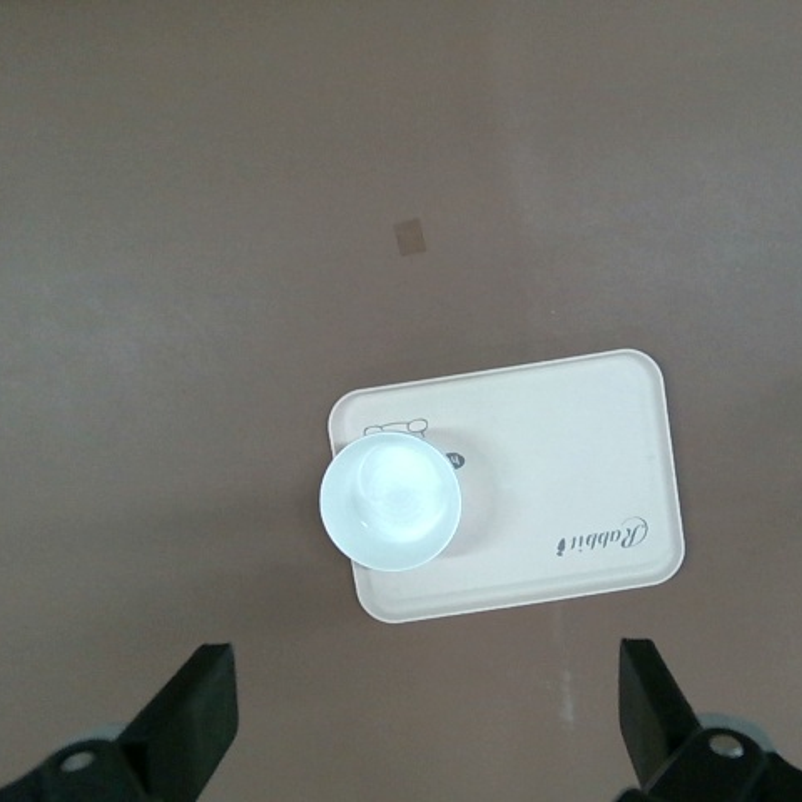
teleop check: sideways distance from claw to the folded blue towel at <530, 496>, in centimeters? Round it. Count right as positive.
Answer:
Not in the image.
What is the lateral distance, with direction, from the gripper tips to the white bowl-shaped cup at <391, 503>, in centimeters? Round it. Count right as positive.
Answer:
-6
